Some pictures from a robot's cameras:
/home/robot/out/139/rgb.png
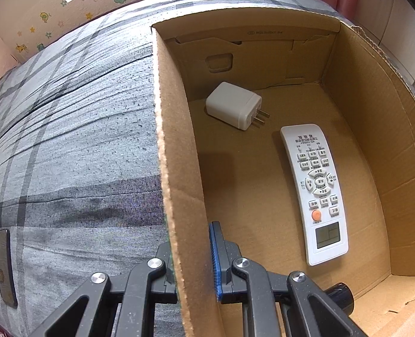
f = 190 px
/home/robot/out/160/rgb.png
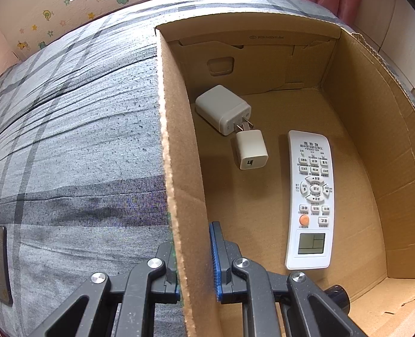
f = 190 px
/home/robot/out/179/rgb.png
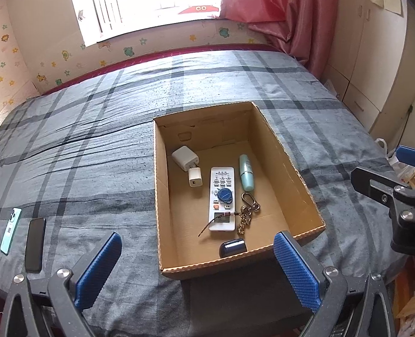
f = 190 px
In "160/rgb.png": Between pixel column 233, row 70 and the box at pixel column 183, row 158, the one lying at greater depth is pixel column 233, row 70.
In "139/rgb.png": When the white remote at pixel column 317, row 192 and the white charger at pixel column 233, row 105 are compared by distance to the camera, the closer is the white remote.
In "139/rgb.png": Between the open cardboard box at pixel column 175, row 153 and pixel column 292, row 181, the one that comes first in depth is the open cardboard box at pixel column 175, row 153.
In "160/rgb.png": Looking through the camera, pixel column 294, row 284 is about 2.4 in away.
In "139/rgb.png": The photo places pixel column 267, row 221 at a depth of 6.3 in.
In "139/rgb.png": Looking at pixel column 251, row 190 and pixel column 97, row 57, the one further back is pixel column 97, row 57.
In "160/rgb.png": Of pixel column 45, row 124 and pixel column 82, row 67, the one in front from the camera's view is pixel column 45, row 124.
